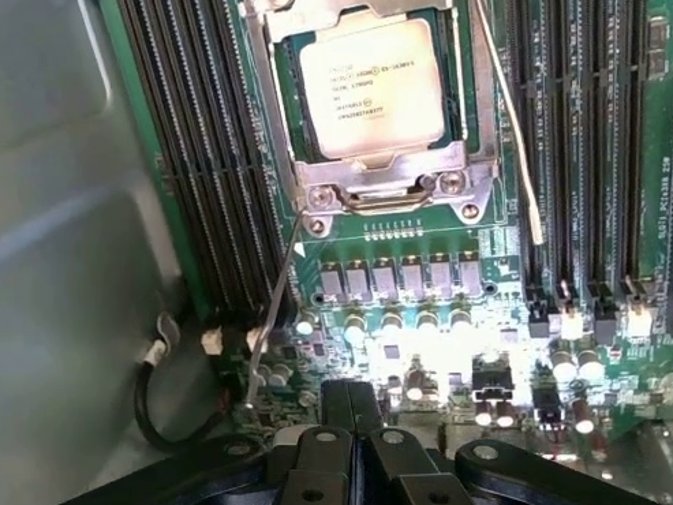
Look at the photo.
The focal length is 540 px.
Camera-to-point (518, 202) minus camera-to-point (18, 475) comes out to 5 cm.
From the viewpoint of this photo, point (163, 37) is 18 cm away.
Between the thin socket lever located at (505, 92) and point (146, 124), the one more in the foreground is the thin socket lever located at (505, 92).
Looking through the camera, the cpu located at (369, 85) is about 17 cm away.
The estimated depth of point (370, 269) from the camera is 21 cm.
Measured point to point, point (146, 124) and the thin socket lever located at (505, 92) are 13 cm apart.
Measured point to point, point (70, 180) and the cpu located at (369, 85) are 10 cm apart.
